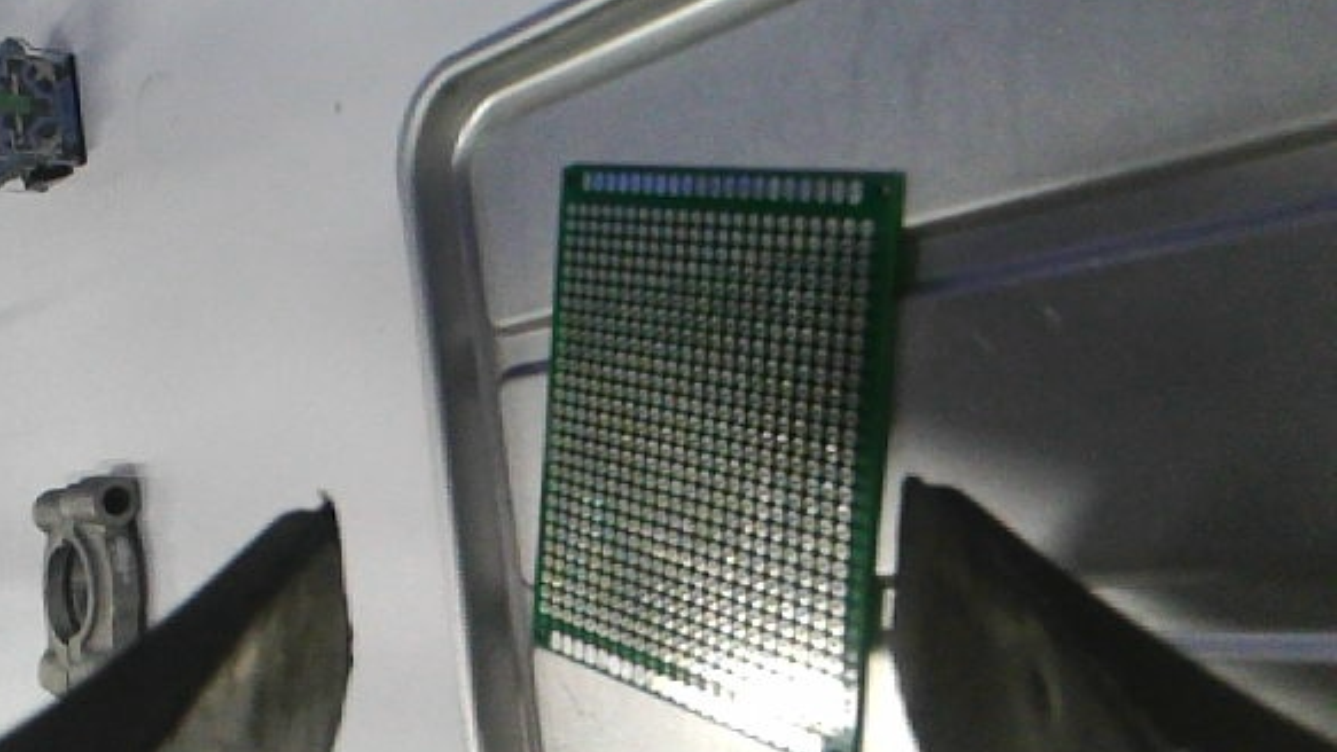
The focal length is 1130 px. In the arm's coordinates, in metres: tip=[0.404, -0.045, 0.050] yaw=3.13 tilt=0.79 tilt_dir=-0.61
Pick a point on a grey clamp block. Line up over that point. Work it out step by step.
Grey clamp block: at (90, 553)
Going straight down, the gripper lands at: (837, 524)
Offset right in the picture: about -0.205 m
Offset up in the picture: about -0.024 m
Picture right, in the arm's axes = (cos(yaw), sin(yaw)) = (cos(3.13), sin(3.13)) = (-1.000, 0.012)
Picture up, in the arm's axes = (-sin(yaw), cos(yaw)) = (-0.012, -1.000)
Move = offset right * picture right + offset up * picture up = -0.205 * (-1.000, 0.012) + (-0.024) * (-0.012, -1.000) = (0.205, 0.022) m
Target = tip + move = (0.404, -0.045) + (0.205, 0.022) = (0.609, -0.023) m
Distance to move = sqrt(0.205^2 + 0.022^2) = 0.206 m
Lined up to begin with (within 0.02 m)? 0.206 >= 0.02, so no
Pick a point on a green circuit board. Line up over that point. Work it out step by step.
Green circuit board: at (723, 306)
Going straight down, the gripper lands at: (837, 524)
Offset right in the picture: about -0.016 m
Offset up in the picture: about 0.030 m
Picture right, in the arm's axes = (cos(yaw), sin(yaw)) = (cos(3.13), sin(3.13)) = (-1.000, 0.012)
Picture up, in the arm's axes = (-sin(yaw), cos(yaw)) = (-0.012, -1.000)
Move = offset right * picture right + offset up * picture up = -0.016 * (-1.000, 0.012) + 0.030 * (-0.012, -1.000) = (0.016, -0.030) m
Target = tip + move = (0.404, -0.045) + (0.016, -0.030) = (0.420, -0.075) m
Distance to move = sqrt(0.016^2 + (-0.030)^2) = 0.034 m
Lined up to begin with (within 0.02 m)? 0.034 >= 0.02, so no
